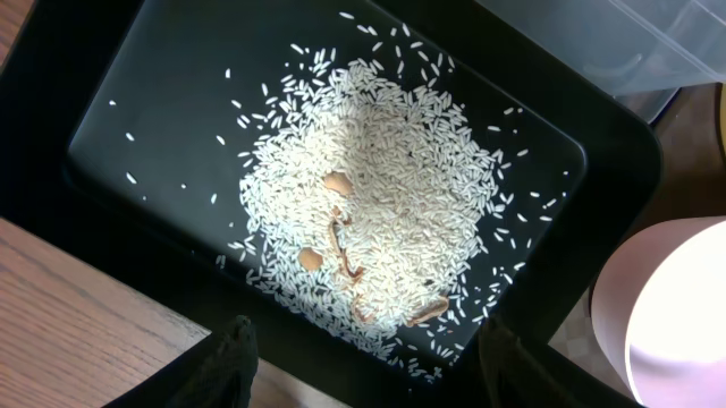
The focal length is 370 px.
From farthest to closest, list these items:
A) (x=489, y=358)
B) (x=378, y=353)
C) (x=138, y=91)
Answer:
1. (x=378, y=353)
2. (x=138, y=91)
3. (x=489, y=358)

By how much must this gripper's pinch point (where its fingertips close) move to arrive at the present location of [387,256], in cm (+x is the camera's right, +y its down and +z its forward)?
(1.3, -0.5, 10.9)

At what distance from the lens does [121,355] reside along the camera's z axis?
214 mm

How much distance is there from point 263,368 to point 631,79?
0.26 metres

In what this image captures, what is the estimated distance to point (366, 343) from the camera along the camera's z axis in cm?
21.6

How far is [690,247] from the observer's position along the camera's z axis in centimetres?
21.4

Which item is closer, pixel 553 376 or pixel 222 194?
pixel 553 376

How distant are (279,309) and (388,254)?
0.07m

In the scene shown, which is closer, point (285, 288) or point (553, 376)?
point (553, 376)

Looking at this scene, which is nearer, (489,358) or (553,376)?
(553,376)

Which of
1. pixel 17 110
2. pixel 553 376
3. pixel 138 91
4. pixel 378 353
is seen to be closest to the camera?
pixel 553 376

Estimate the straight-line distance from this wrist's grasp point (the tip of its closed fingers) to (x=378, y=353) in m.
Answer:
0.13

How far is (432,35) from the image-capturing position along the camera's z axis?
0.19m

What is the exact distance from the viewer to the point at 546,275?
0.20m

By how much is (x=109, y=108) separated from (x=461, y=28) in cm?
18.4

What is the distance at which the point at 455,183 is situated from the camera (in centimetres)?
20.3

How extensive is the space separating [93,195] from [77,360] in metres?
0.10

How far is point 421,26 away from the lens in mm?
187

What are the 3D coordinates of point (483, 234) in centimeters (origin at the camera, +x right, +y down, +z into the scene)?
(6.7, 1.7, 20.9)

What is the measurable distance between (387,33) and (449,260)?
5.01 inches

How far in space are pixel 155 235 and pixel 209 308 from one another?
5.6 centimetres

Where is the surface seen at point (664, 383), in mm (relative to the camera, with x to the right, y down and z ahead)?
(183, 110, 224)

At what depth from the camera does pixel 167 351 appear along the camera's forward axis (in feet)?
0.71

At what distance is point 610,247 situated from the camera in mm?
172

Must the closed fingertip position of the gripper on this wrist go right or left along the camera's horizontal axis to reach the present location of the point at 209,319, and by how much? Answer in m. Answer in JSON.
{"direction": "left", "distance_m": 0.073}

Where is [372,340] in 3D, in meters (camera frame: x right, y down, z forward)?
(0.004, 0.080, 0.215)

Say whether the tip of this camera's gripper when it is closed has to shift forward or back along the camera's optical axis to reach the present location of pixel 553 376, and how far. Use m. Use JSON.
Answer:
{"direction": "back", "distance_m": 0.033}
